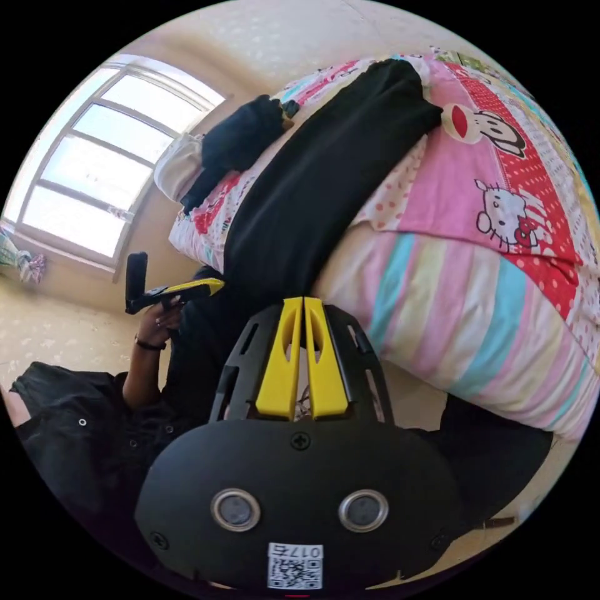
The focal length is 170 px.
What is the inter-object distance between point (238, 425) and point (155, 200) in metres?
1.674

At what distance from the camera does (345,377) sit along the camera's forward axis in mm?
69

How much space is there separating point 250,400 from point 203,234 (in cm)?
45.7

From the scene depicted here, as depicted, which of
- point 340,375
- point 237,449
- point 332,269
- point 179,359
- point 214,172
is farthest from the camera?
point 214,172

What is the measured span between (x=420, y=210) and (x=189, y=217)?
77.6 centimetres

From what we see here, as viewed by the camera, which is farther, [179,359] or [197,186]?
[197,186]

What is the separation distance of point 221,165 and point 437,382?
0.678 m

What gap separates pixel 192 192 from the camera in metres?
0.514

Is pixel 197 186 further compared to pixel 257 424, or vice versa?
pixel 197 186

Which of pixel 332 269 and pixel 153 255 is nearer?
pixel 332 269

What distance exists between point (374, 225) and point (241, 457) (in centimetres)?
19.6

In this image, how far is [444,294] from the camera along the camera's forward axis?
0.109 meters

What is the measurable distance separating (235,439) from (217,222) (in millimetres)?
444

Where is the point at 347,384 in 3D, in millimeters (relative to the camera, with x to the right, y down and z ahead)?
(21, 32, 67)

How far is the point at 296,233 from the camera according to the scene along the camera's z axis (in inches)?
7.79

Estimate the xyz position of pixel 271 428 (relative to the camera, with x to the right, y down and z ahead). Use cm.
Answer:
(-0.8, 3.8, 4.8)

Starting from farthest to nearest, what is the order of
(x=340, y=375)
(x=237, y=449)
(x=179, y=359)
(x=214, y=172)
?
(x=214, y=172) → (x=179, y=359) → (x=340, y=375) → (x=237, y=449)

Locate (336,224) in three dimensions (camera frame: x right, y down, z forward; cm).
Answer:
(4.2, -8.8, 17.3)

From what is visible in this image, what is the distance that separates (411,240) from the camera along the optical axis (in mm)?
132

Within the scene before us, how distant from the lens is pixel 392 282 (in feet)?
0.454

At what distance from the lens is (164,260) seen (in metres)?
1.183

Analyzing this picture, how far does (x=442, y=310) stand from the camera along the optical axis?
0.110m

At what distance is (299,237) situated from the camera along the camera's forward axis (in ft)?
0.643
